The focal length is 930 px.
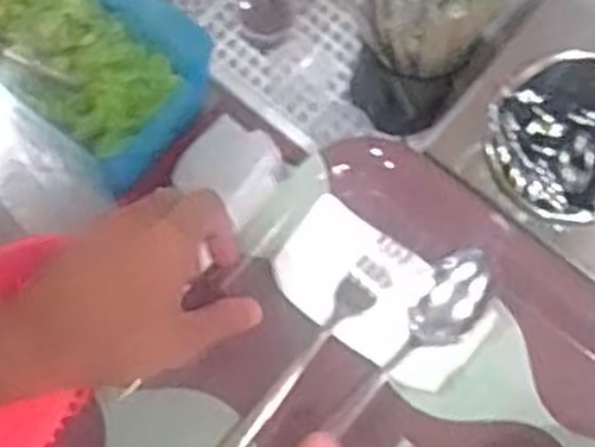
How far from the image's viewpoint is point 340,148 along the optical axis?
0.60 metres

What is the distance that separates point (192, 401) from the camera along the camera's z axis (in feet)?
1.77

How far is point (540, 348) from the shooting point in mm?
566

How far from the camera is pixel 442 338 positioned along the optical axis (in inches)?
21.50

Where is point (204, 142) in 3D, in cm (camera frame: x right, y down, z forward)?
(-7.2, -6.1, 72.6)

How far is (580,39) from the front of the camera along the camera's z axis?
0.61 m

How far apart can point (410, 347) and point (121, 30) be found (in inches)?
14.08

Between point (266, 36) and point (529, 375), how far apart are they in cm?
36.9

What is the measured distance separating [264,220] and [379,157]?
82mm

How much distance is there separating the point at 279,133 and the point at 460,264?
21.8 centimetres

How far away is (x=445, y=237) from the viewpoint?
567mm

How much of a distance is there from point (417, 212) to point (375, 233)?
0.03m

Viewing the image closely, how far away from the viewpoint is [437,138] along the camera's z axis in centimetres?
62.9

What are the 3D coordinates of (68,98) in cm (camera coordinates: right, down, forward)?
(-17.9, -9.6, 72.7)

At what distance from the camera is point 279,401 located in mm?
543

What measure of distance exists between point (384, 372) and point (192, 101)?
0.907 feet

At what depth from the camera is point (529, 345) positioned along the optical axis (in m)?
0.57

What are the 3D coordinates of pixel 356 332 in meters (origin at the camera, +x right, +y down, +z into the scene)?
(0.034, 0.065, 0.554)
